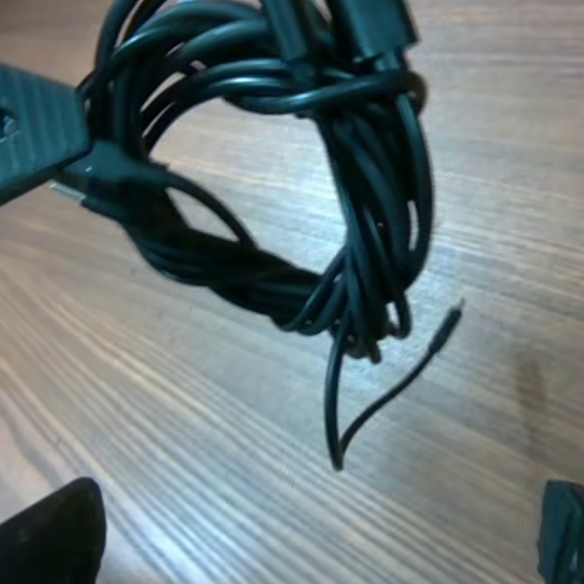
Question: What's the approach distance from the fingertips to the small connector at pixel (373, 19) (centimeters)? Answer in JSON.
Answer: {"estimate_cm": 4.7}

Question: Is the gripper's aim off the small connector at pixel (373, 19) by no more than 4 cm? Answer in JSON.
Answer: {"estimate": false}

